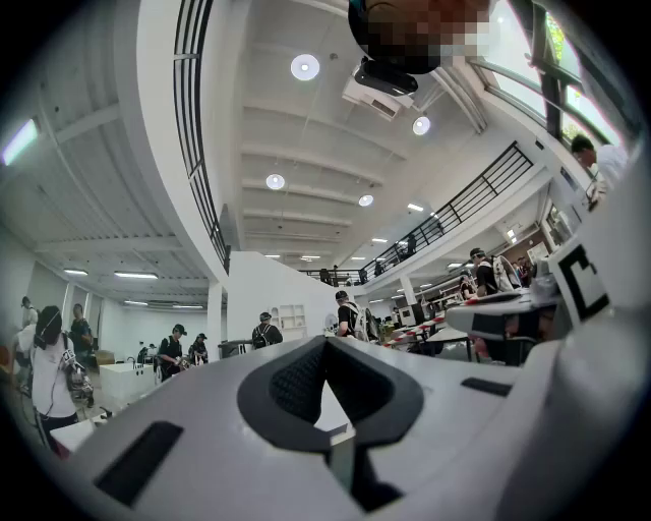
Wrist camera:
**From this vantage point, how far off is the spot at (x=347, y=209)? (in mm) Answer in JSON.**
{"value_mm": 7678}

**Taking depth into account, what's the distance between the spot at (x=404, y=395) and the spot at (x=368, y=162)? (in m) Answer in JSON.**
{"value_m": 6.750}

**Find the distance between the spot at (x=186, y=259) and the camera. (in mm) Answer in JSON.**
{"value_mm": 2564}

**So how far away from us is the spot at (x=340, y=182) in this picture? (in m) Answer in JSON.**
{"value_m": 6.140}

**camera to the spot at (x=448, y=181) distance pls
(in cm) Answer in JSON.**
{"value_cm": 430.2}

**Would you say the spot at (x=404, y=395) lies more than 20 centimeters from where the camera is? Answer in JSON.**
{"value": false}

